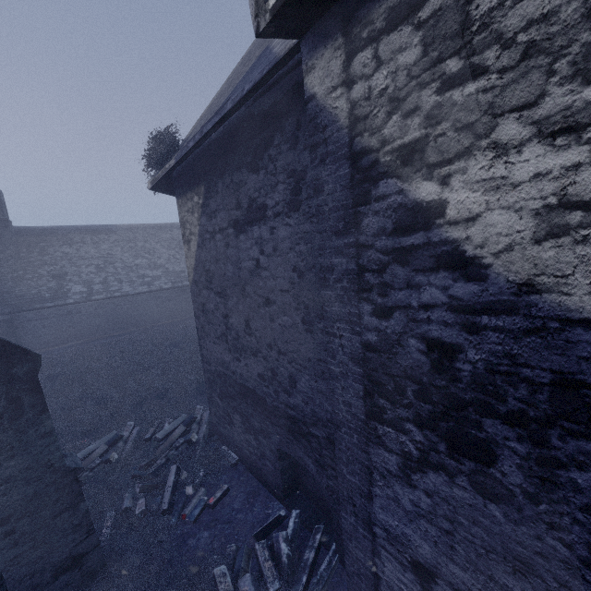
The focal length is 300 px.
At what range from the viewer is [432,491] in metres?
2.22

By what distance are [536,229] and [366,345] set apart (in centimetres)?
141

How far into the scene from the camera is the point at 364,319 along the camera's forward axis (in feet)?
8.09

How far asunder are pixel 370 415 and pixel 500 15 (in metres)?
2.70

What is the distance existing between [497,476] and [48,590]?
6.12 m

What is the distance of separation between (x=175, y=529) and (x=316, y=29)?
7.92 m

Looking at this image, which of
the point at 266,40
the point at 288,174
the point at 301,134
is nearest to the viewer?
the point at 301,134

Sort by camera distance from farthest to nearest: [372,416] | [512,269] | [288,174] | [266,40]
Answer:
1. [266,40]
2. [288,174]
3. [372,416]
4. [512,269]

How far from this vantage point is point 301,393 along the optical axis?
4715 mm

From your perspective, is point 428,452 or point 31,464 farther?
point 31,464

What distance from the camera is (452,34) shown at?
1.61m

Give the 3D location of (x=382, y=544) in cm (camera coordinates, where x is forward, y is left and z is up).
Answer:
(277, -82, -233)

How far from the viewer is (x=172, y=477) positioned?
21.7 ft

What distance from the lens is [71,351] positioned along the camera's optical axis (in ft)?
58.6

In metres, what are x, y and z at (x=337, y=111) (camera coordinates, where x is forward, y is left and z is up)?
(2.31, -0.33, 1.44)

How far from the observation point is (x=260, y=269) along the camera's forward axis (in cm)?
490

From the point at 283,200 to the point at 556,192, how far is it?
3151 mm

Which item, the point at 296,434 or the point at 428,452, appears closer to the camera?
the point at 428,452

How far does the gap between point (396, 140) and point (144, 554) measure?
6.96 meters

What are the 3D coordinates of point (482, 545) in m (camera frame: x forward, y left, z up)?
(1.98, -1.26, -1.68)

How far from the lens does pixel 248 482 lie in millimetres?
6777

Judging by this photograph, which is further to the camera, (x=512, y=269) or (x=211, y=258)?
(x=211, y=258)

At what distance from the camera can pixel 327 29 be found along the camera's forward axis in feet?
7.39
